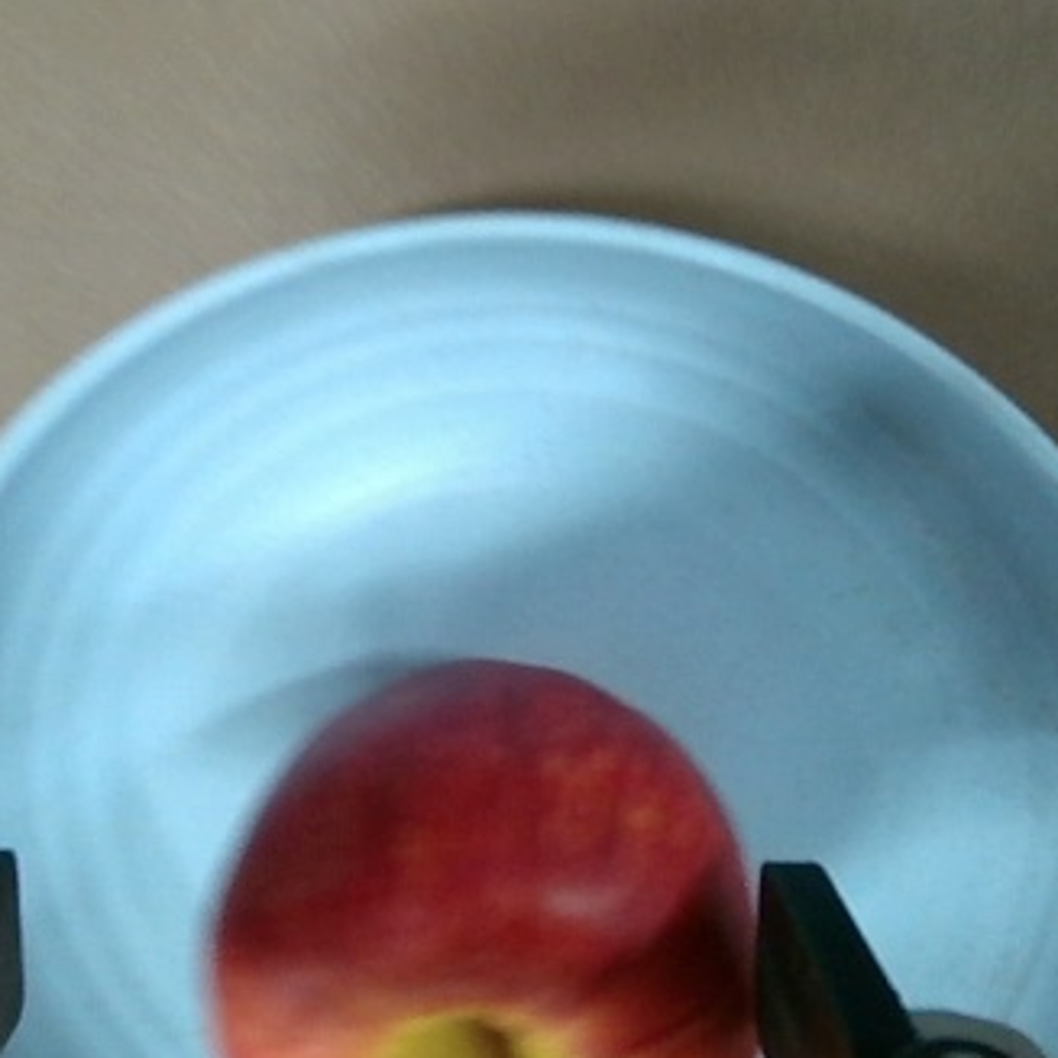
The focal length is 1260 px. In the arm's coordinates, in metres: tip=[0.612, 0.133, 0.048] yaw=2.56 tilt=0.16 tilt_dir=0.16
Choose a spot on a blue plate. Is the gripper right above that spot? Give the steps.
Blue plate: pixel (629, 454)
Where the gripper would land: (390, 934)
Error right in the picture ≈ 0.030 m
Error up in the picture ≈ 0.056 m
Picture right, in the arm's axes = (cos(yaw), sin(yaw)) = (cos(2.56), sin(2.56)) = (-0.836, 0.549)
Picture up, in the arm's axes = (-sin(yaw), cos(yaw)) = (-0.549, -0.836)
Move = error right × picture right + error up × picture up = 0.030 × (-0.836, 0.549) + 0.056 × (-0.549, -0.836) = (-0.056, -0.030) m
New position = tip + move = (0.612, 0.133) + (-0.056, -0.030) = (0.556, 0.103) m
Distance to move = √((-0.056)² + (-0.030)²) = 0.064 m
Lined up (within 0.02 m)? 0.064 ≥ 0.02, so no
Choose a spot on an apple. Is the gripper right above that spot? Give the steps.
Apple: pixel (483, 962)
Where the gripper would land: (390, 934)
Error right in the picture ≈ 0.015 m
Error up in the picture ≈ 0.009 m, ignoring height (the point only appears below the landing spot because of the viewpoint)
Picture right, in the arm's axes = (cos(yaw), sin(yaw)) = (cos(2.56), sin(2.56)) = (-0.836, 0.549)
Picture up, in the arm's axes = (-sin(yaw), cos(yaw)) = (-0.549, -0.836)
Move = error right × picture right + error up × picture up = 0.015 × (-0.836, 0.549) + 0.009 × (-0.549, -0.836) = (-0.017, 0.001) m
New position = tip + move = (0.612, 0.133) + (-0.017, 0.001) = (0.595, 0.134) m
Distance to move = √((-0.017)² + 0.001²) = 0.017 m
Lined up (within 0.02 m)? 0.017 < 0.02, so yes
